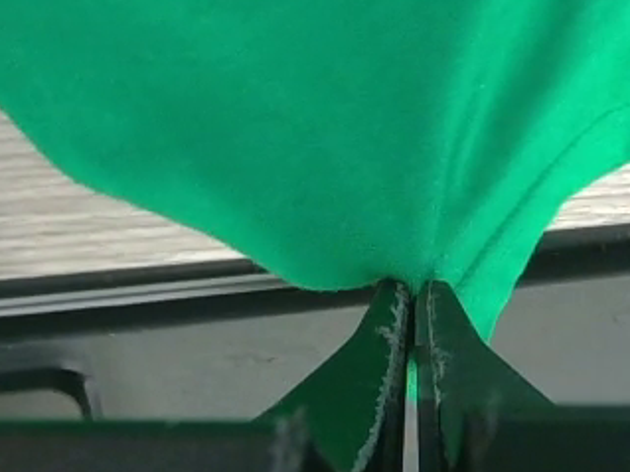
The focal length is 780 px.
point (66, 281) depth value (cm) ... 22.1
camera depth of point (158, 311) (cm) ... 23.0
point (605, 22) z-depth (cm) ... 19.1
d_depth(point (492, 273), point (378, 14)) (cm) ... 3.5
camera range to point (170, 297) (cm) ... 22.8
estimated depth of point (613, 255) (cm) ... 23.6
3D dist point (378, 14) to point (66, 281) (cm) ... 11.0
